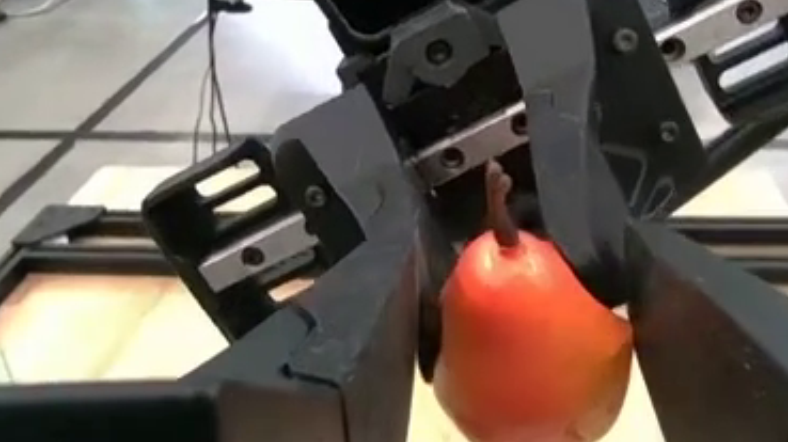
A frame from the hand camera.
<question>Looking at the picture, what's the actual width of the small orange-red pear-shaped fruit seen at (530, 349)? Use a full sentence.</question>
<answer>The small orange-red pear-shaped fruit seen at (530, 349) has a width of 32 millimeters.</answer>
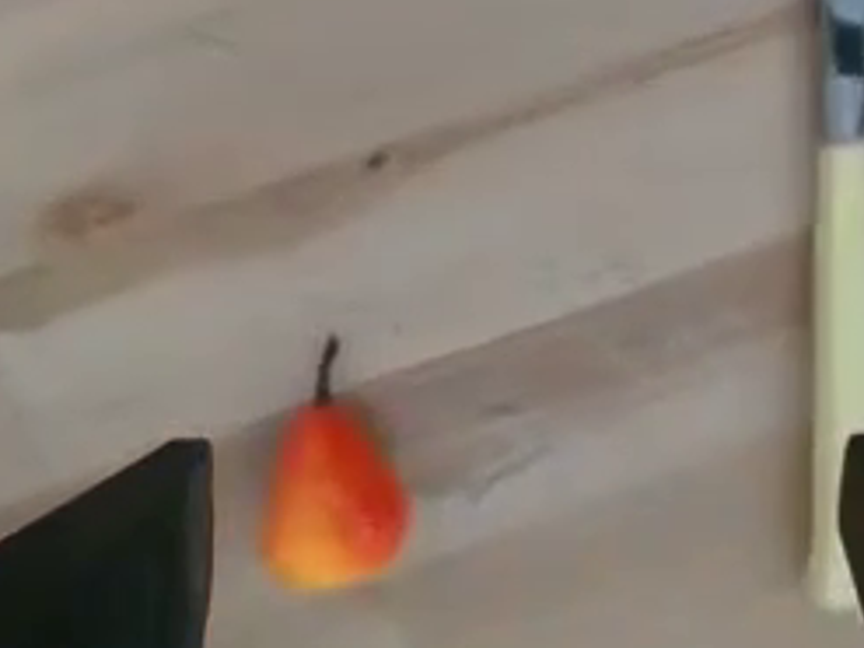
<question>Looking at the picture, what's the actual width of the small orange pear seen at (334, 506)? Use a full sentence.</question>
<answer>The small orange pear seen at (334, 506) has a width of 25 millimeters.</answer>
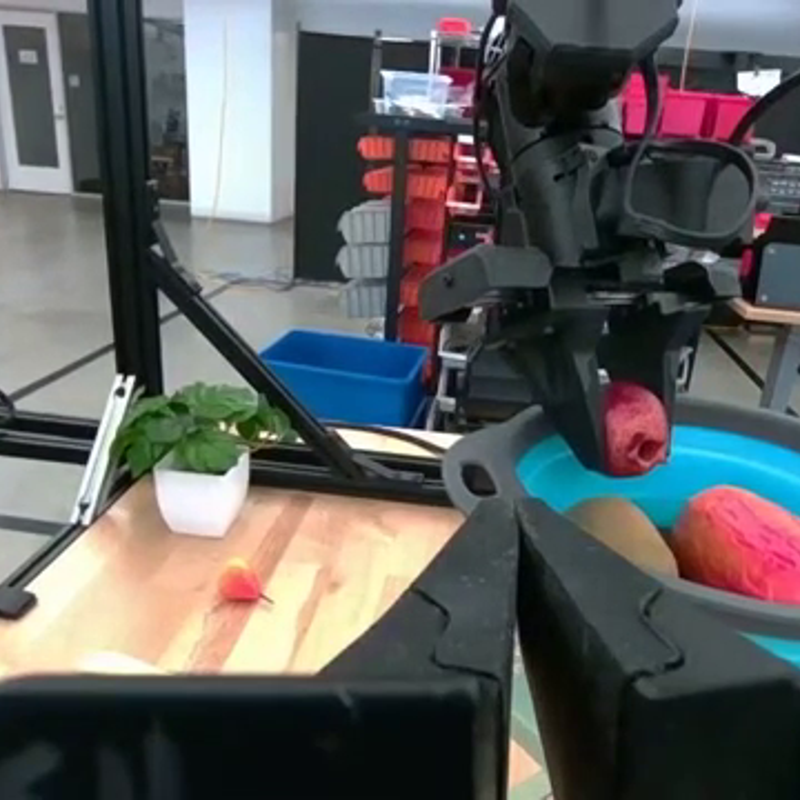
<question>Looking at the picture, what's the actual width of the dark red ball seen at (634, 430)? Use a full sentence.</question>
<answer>The dark red ball seen at (634, 430) has a width of 31 millimeters.</answer>
